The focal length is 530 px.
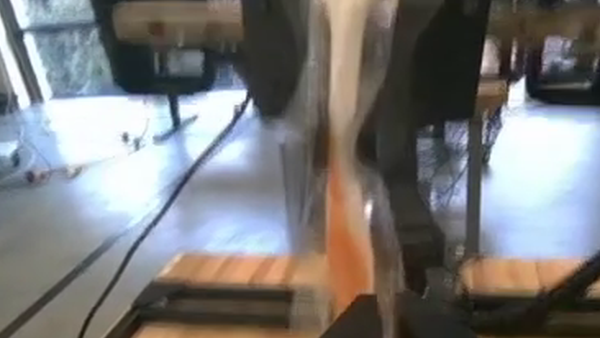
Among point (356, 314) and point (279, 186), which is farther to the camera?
point (279, 186)

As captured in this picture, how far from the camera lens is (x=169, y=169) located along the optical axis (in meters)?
3.95

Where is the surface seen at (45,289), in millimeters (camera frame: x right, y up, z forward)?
(-1202, -575, 2556)

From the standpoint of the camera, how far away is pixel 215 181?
3.60m

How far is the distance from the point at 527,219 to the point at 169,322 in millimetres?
2174

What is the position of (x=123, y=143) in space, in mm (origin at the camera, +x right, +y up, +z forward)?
(-1411, 193, 4439)

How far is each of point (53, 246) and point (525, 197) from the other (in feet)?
8.39

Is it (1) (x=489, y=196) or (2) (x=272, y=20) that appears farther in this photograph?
(1) (x=489, y=196)

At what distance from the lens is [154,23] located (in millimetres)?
183

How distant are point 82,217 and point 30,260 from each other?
1.673 feet

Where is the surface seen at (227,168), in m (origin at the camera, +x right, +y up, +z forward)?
(-0.501, -0.002, 3.779)

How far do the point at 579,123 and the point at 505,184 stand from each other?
1151 mm

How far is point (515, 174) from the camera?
298.3 cm

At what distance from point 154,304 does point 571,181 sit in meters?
2.67

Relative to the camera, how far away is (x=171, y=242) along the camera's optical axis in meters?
2.84

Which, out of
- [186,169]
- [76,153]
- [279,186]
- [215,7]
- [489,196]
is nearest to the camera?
[215,7]

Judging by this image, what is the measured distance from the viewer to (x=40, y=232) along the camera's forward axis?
319.6cm

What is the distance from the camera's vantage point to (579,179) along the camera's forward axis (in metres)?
2.82

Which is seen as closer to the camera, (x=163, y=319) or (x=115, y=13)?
(x=115, y=13)

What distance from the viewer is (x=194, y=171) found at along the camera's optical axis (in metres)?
3.65

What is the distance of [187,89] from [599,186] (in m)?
2.98

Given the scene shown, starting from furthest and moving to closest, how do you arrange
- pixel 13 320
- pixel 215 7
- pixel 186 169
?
pixel 186 169
pixel 13 320
pixel 215 7

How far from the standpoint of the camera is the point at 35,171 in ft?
13.63
